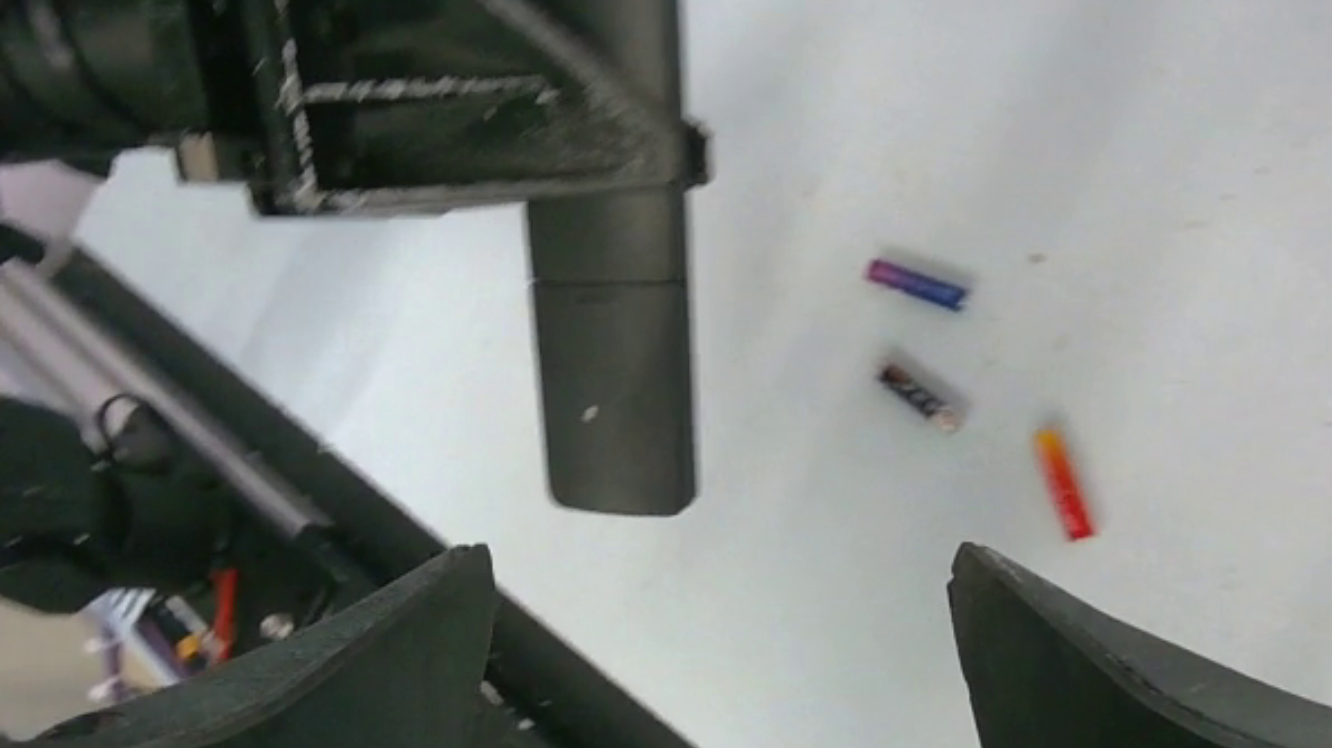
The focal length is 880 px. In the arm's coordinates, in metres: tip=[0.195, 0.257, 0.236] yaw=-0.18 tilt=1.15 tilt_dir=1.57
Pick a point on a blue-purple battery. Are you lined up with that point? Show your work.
Blue-purple battery: at (883, 272)
Spot straight below the gripper: (935, 624)
Gap right in the picture ≈ -0.010 m
Gap up in the picture ≈ 0.144 m
Picture right, in the arm's axes = (cos(yaw), sin(yaw)) = (cos(-0.18), sin(-0.18)) = (0.984, -0.179)
Picture up, in the arm's axes = (-sin(yaw), cos(yaw)) = (0.179, 0.984)
Move = gap right · picture right + gap up · picture up = -0.010 · (0.984, -0.179) + 0.144 · (0.179, 0.984) = (0.016, 0.143) m
Target = tip + move = (0.195, 0.257) + (0.016, 0.143) = (0.211, 0.400) m
Length of the move = √(0.016² + 0.143²) = 0.144 m
Lined up (within 0.02 m)? 0.144 ≥ 0.02, so no
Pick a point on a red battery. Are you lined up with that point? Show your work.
Red battery: at (1057, 466)
Spot straight below the gripper: (935, 624)
Gap right in the picture ≈ 0.051 m
Gap up in the picture ≈ 0.056 m
Picture right, in the arm's axes = (cos(yaw), sin(yaw)) = (cos(-0.18), sin(-0.18)) = (0.984, -0.179)
Picture up, in the arm's axes = (-sin(yaw), cos(yaw)) = (0.179, 0.984)
Move = gap right · picture right + gap up · picture up = 0.051 · (0.984, -0.179) + 0.056 · (0.179, 0.984) = (0.060, 0.046) m
Target = tip + move = (0.195, 0.257) + (0.060, 0.046) = (0.255, 0.303) m
Length of the move = √(0.060² + 0.046²) = 0.076 m
Lined up (within 0.02 m)? 0.076 ≥ 0.02, so no
